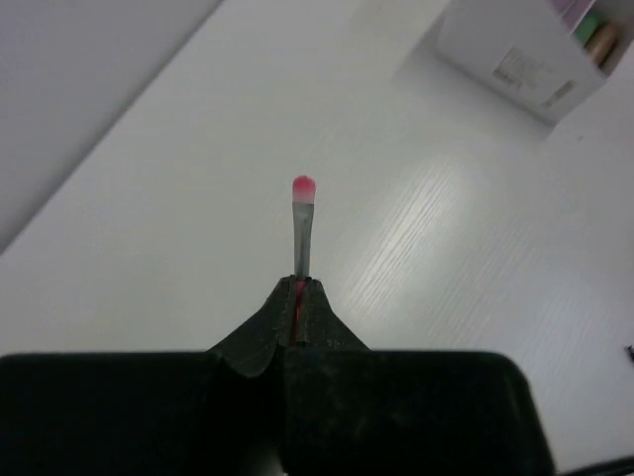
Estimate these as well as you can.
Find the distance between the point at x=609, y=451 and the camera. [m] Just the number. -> 0.309
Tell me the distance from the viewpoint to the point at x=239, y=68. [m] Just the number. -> 0.378
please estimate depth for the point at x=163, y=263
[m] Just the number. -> 0.340
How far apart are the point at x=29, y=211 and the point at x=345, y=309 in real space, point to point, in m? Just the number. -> 0.299
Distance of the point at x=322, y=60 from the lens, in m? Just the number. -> 0.381
